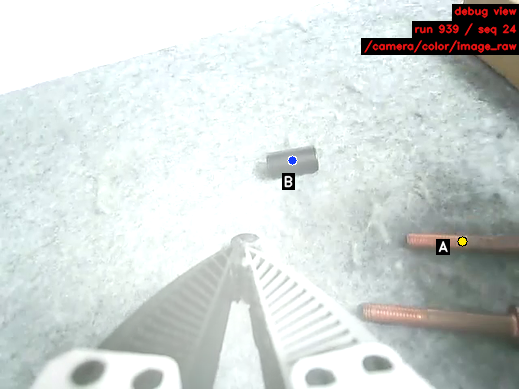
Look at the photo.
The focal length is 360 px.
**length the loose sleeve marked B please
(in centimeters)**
Maybe 3.5 centimetres.

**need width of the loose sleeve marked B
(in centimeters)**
Around 1.8 centimetres across.

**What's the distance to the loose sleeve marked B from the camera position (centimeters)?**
About 24.5 centimetres from the camera.

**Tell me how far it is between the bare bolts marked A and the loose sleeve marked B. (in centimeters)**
I'd say 11.0 centimetres.

